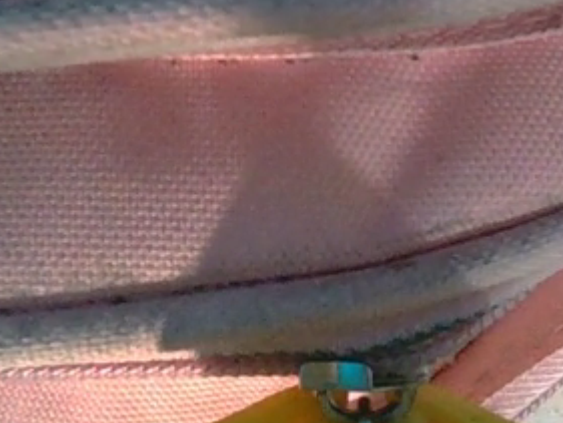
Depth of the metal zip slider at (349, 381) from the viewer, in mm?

76 mm.

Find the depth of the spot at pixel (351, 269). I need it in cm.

7.5 cm.

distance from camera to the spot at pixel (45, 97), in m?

0.071 m.

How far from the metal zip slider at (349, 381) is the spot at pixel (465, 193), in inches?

0.8 in.

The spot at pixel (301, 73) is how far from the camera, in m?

0.072 m.

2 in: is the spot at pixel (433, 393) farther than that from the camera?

Yep.

